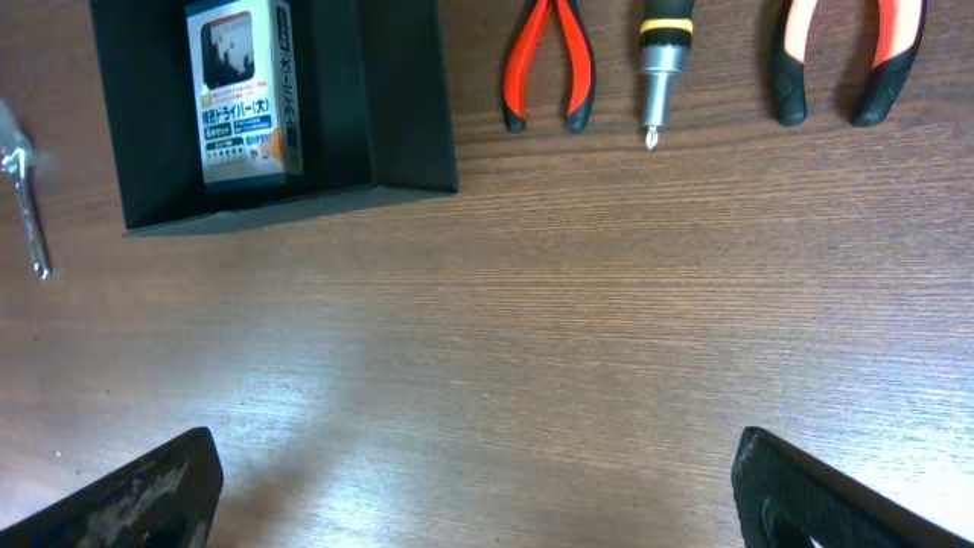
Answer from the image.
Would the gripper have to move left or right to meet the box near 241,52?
left
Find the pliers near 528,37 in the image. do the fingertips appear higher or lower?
lower
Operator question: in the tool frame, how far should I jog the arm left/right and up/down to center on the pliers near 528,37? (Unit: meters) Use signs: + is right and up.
(+0.024, +0.076)
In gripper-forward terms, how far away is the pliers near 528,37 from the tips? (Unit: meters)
0.228
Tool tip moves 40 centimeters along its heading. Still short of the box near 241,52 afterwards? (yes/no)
no
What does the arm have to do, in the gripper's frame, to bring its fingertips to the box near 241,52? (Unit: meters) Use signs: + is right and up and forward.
(-0.165, +0.069, +0.289)
